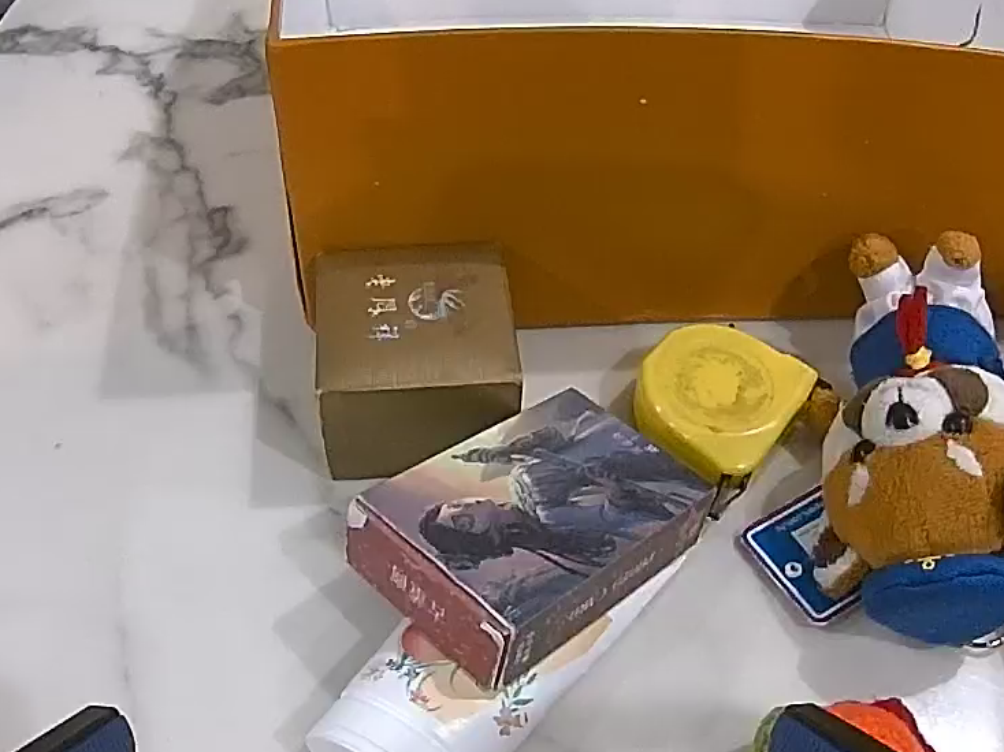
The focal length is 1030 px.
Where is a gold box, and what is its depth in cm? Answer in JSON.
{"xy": [417, 360], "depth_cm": 28.7}
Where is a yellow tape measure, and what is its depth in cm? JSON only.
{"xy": [718, 394], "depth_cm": 30.9}
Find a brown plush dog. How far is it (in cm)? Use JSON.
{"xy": [937, 490], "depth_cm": 24.8}
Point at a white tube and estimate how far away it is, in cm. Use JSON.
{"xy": [458, 722], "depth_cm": 24.2}
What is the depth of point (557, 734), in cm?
26.8
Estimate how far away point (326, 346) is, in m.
0.29
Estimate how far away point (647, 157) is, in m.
0.29
